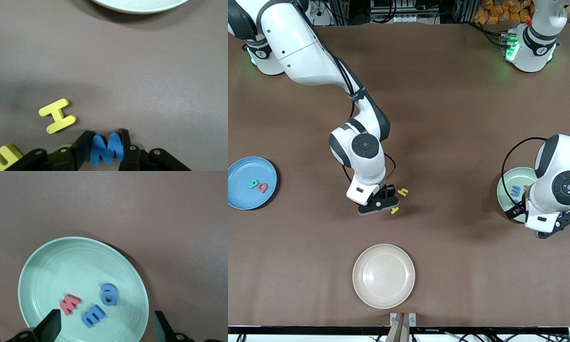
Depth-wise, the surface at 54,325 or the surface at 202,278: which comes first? the surface at 54,325
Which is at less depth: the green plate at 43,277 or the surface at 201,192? the surface at 201,192
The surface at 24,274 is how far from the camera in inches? about 9.5 in
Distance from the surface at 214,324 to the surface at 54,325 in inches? about 8.6 in
